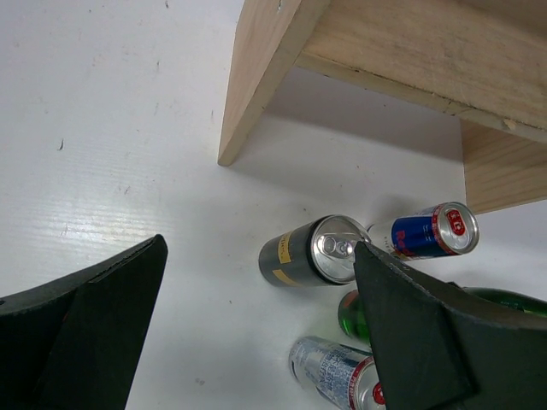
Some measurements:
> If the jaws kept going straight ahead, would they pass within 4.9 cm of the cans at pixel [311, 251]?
Nope
